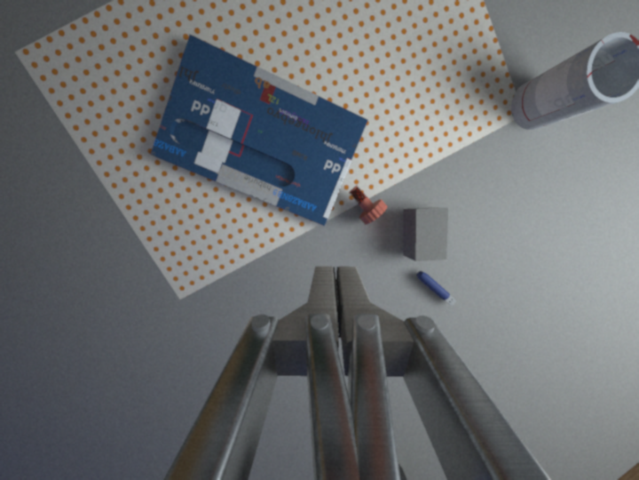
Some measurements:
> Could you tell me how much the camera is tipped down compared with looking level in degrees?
81
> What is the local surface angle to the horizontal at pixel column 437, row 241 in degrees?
0
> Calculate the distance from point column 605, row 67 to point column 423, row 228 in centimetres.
21
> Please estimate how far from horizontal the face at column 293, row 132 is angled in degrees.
0
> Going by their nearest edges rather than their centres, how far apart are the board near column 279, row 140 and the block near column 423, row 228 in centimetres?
7
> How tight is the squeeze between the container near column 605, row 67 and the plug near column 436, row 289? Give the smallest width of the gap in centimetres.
19
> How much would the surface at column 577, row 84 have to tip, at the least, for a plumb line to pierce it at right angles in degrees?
89
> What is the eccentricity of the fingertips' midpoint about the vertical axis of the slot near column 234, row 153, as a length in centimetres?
11
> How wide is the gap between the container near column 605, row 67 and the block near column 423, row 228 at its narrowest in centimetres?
13
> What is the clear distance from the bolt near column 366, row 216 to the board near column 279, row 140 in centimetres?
1
